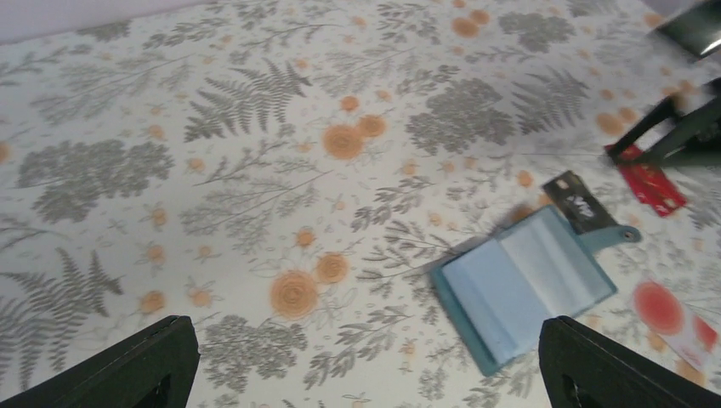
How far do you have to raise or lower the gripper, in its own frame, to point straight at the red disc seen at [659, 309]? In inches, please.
7.4 inches down
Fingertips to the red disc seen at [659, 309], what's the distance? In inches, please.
16.6 inches
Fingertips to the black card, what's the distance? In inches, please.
16.2 inches
